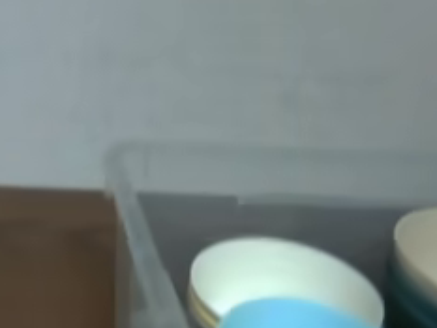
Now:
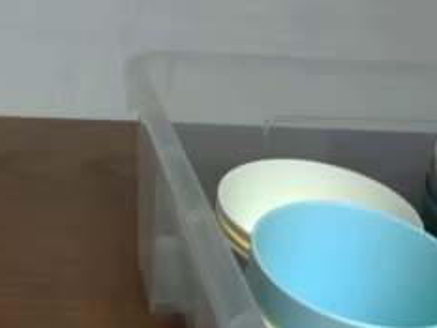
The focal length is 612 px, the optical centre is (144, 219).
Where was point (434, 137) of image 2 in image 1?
[393, 219]
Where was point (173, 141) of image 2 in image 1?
[145, 237]
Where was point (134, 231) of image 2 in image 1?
[111, 303]
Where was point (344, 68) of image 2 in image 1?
[309, 154]
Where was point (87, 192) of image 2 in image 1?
[67, 263]
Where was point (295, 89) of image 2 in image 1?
[264, 173]
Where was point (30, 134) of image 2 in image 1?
[14, 203]
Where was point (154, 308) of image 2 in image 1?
out of view
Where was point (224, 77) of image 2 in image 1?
[197, 163]
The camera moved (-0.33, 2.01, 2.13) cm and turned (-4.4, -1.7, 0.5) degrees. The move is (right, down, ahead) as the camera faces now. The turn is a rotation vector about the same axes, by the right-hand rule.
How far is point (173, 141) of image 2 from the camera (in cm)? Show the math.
Same point in image 1: (145, 237)
Lens distortion: small
With the camera's turn undone = (145, 237) rotated by (4.4, 1.7, -0.5) degrees = (163, 190)
Disparity in y = 190 - 141 = 49 px
Pixels from centre = 190 - 219 = -29 px
Depth = (focal length * move down - pixels from centre * move ahead) / disparity = (612 * 2.01 - (-29) * 2.13) / 49 = (1230.12 - (-61.77)) / 49 = 1291.89 / 49 = 26.4 cm
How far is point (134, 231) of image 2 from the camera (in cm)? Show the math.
Same point in image 1: (111, 303)
Lens distortion: small
With the camera's turn undone = (111, 303) rotated by (4.4, 1.7, -0.5) degrees = (130, 256)
Disparity in y = 256 - 231 = 25 px
Pixels from centre = 256 - 219 = 37 px
Depth = (focal length * move down - pixels from centre * move ahead) / disparity = (612 * 2.01 - 37 * 2.13) / 25 = (1230.12 - 78.81) / 25 = 1151.31 / 25 = 46.1 cm
